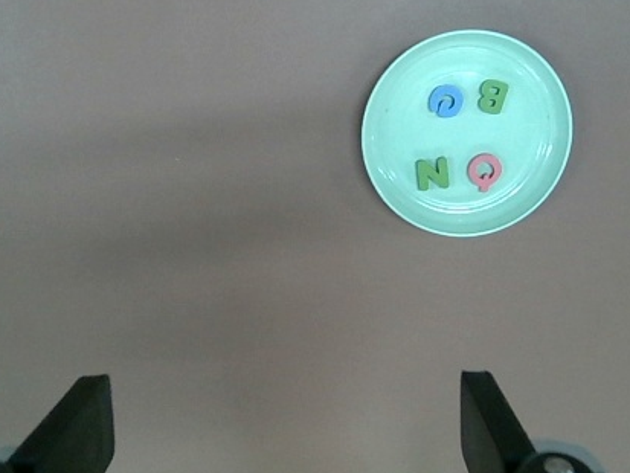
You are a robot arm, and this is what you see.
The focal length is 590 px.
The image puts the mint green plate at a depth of fifty-seven centimetres.
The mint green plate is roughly twenty centimetres across.
